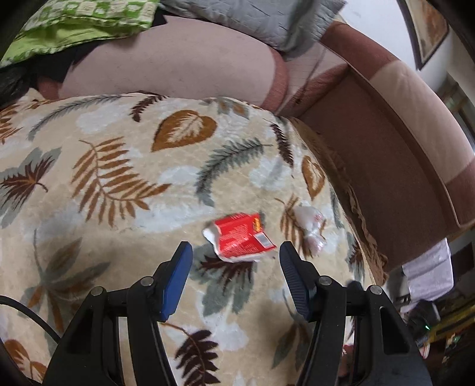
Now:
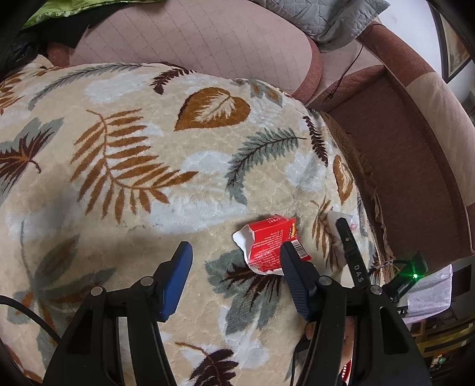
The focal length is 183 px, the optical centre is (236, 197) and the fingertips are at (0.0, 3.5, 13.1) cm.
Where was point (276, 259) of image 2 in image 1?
[243, 250]
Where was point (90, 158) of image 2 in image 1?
[86, 179]
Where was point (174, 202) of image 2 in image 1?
[153, 208]
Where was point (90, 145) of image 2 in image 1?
[85, 168]
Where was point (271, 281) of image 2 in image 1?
[241, 269]
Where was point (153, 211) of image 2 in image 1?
[137, 216]
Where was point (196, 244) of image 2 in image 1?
[172, 240]
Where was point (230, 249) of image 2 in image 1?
[201, 244]
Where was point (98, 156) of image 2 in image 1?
[92, 177]
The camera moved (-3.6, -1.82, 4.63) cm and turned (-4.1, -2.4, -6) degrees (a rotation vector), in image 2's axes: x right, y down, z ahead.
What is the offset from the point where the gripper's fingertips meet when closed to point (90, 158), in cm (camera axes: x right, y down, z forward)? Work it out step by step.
Match in image 1: (86, 179)
Lens distortion: too large to triangulate
Estimated depth ~ 15.4 cm
Right of the camera ~ -16.4 cm
Down from the camera ~ -4.4 cm
From the fingertips = (right, down, depth) - fingertips = (-16.4, -4.4, 15.4) - (0.0, 3.5, 13.1) = (-16.4, -7.9, 2.3) cm
Would the fingertips close on that exact spot? no
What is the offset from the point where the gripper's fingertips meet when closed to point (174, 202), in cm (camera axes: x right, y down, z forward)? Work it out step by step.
Match in image 1: (153, 208)
Lens distortion: small
With the camera's turn undone = (153, 208) rotated by (4.1, 2.4, 6) degrees = (162, 187)
Parallax in y = 187 - 202 = -15 px
Pixels from centre = 187 - 197 = -10 px
Depth = (focal length * move down - pixels from centre * move ahead) / parallax = (183 * (-1.82) - (-10) * 4.63) / (-15) = (-333.06 - (-46.3)) / (-15) = -286.76 / (-15) = 19.1 cm
Right of the camera ~ -6.7 cm
Down from the camera ~ 0.5 cm
From the fingertips = (right, down, depth) - fingertips = (-6.7, 0.5, 19.1) - (0.0, 3.5, 13.1) = (-6.7, -3.0, 6.0) cm
Would the fingertips close on that exact spot? no
